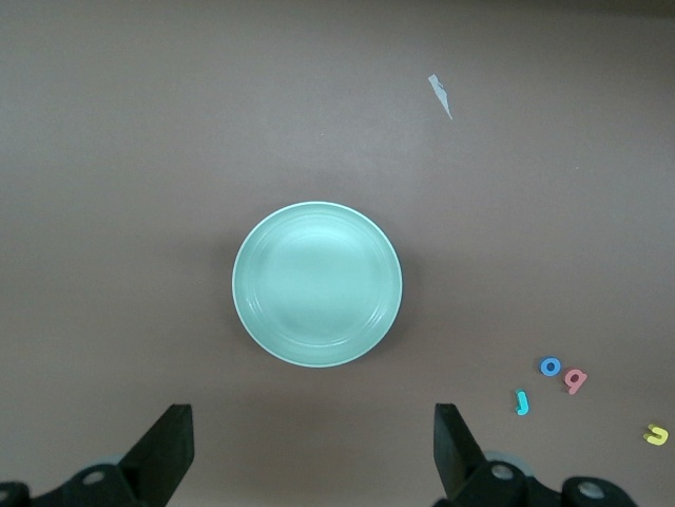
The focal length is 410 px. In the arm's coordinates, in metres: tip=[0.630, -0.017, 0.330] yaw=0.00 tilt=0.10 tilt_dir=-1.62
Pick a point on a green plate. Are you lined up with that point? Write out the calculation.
Green plate: at (316, 283)
Where the gripper would land: (333, 257)
Error right in the picture: about -0.021 m
Error up in the picture: about -0.032 m
Picture right, in the arm's axes = (cos(yaw), sin(yaw)) = (cos(0.00), sin(0.00)) = (1.000, 0.000)
Picture up, in the arm's axes = (-sin(yaw), cos(yaw)) = (0.000, 1.000)
Move = error right * picture right + error up * picture up = -0.021 * (1.000, 0.000) + (-0.032) * (0.000, 1.000) = (-0.021, -0.032) m
Target = tip + move = (0.630, -0.017) + (-0.021, -0.032) = (0.609, -0.049) m
Distance to move = sqrt((-0.021)^2 + (-0.032)^2) = 0.038 m
Lined up (within 0.02 m)? 0.038 >= 0.02, so no
